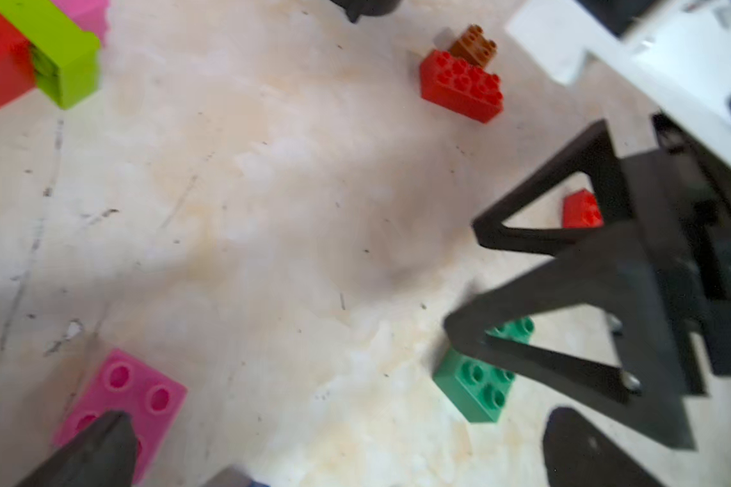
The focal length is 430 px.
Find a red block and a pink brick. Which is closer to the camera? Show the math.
Red block: pixel (459, 86), depth ≈ 31.7 cm
Pink brick: pixel (131, 388), depth ≈ 15.5 cm
Compare the depths: 15.5 < 31.7
Closer to the camera: pink brick
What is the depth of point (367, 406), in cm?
21.2
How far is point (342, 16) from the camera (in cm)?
32.1
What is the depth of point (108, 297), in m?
0.180
